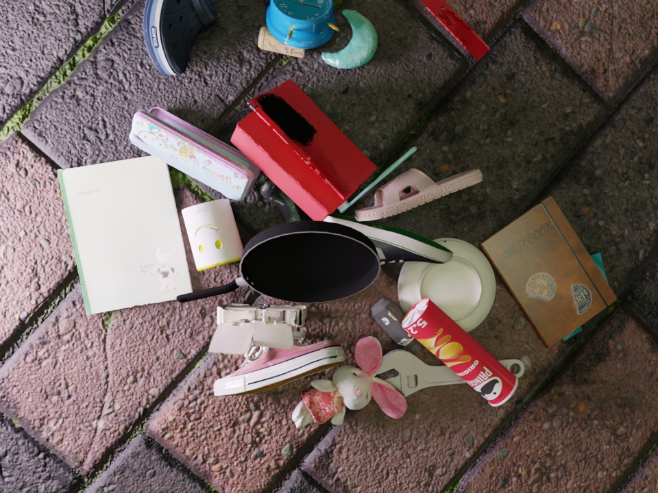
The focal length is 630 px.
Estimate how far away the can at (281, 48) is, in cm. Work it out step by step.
Edge pixels: (259, 31), (303, 57)
True size parallel to the image plane ≈ 8.9 cm
Apparent size = √((303 - 259)² + (57 - 31)²) = 51 px
Depth = focal length · true size / apparent size = 630 · 8.9 / 51 = 109.9 cm
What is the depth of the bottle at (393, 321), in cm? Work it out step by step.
Edge pixels: (376, 301), (412, 342)
True size parallel to the image plane ≈ 9.6 cm
Apparent size = √((412 - 376)² + (342 - 301)²) = 55 px
Depth = focal length · true size / apparent size = 630 · 9.6 / 55 = 110.0 cm
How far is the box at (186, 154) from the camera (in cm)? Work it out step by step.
Edge pixels: (132, 117), (253, 185)
True size parallel to the image plane ≈ 23.3 cm
Apparent size = √((253 - 132)² + (185 - 117)²) = 139 px
Depth = focal length · true size / apparent size = 630 · 23.3 / 139 = 105.6 cm
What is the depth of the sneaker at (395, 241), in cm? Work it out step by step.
Edge pixels: (321, 220), (452, 251)
True size parallel to the image plane ≈ 23.3 cm
Apparent size = √((452 - 321)² + (251 - 220)²) = 135 px
Depth = focal length · true size / apparent size = 630 · 23.3 / 135 = 108.7 cm
